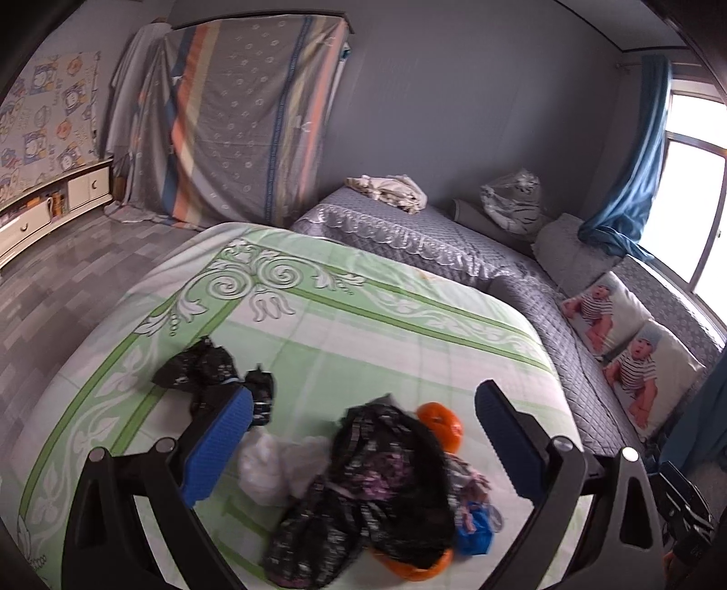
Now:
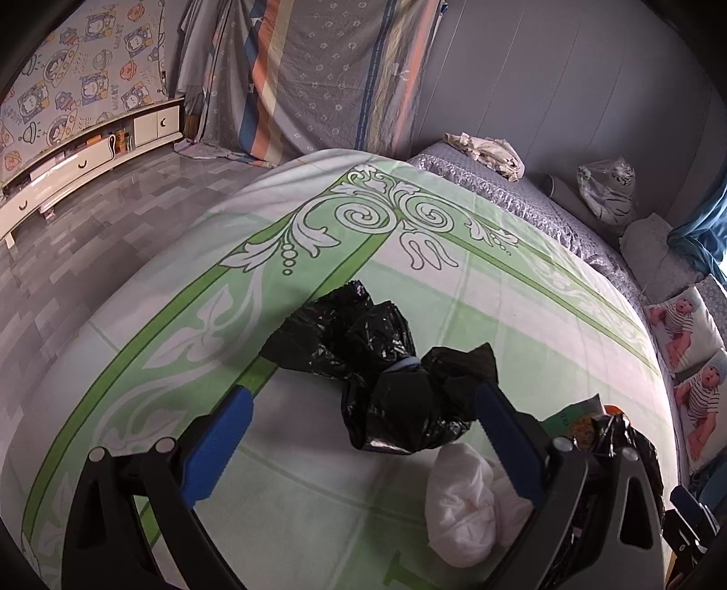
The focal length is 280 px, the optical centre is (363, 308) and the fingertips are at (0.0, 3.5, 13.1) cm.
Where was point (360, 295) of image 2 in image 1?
[208, 345]
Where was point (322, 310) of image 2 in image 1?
[188, 356]
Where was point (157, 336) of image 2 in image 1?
[102, 378]
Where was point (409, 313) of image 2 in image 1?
[241, 353]
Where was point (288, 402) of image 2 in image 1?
[171, 409]
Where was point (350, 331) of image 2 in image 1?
[197, 366]
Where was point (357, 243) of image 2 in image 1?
[219, 308]
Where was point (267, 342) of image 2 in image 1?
[154, 376]
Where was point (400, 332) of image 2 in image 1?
[226, 364]
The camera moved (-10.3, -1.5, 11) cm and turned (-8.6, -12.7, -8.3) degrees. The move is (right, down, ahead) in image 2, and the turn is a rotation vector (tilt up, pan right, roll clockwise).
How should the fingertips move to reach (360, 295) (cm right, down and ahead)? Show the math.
Match in image 1: (208, 345)
Lens distortion: too large to triangulate
Estimated depth: about 18.1 cm
Right of the camera = (x - centre x) * depth / focal length = (360 - 363) * 18.1 / 280 = -0.2 cm
Down from the camera = (y - centre y) * depth / focal length = (295 - 308) * 18.1 / 280 = -0.8 cm
From the fingertips = (right, down, depth) - fingertips = (-0.2, -0.8, 18.1) - (0.0, 3.5, 13.1) = (-0.2, -4.3, 5.0) cm
Would closing now pinch that exact spot? no
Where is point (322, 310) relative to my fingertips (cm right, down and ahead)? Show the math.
Match in image 1: (188, 356)
Lens distortion: too large to triangulate
Estimated depth: about 17.4 cm
Right of the camera = (x - centre x) * depth / focal length = (322 - 363) * 17.4 / 280 = -2.5 cm
Down from the camera = (y - centre y) * depth / focal length = (310 - 308) * 17.4 / 280 = 0.1 cm
From the fingertips = (right, down, depth) - fingertips = (-2.5, 0.1, 17.4) - (0.0, 3.5, 13.1) = (-2.5, -3.4, 4.3) cm
Would closing now pinch that exact spot? no
